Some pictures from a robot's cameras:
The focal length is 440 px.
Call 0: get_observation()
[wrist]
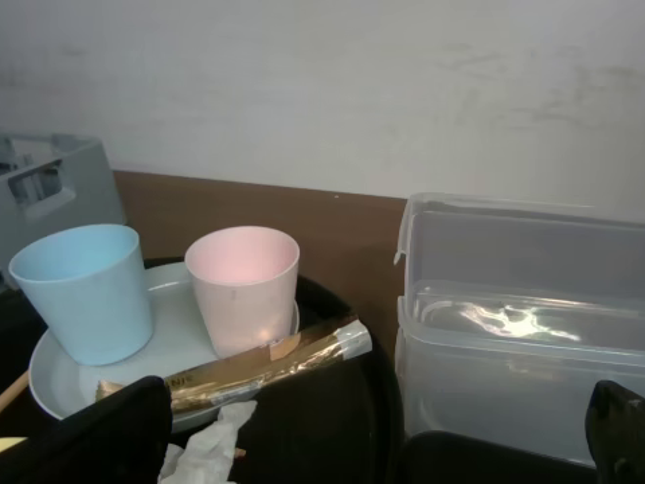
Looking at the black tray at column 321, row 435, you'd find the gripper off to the right in this shot.
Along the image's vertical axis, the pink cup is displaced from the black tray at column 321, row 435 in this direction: up.
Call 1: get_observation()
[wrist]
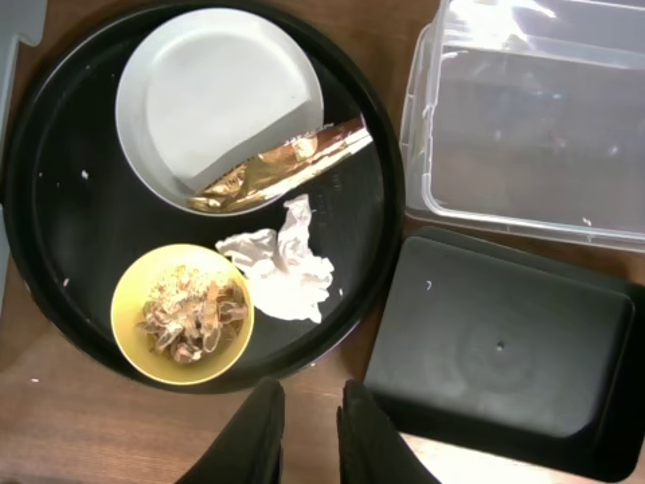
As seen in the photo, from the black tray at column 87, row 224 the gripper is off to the right.
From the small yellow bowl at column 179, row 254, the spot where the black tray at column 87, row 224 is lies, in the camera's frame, 4 inches left, 1 inch up and 1 inch forward.
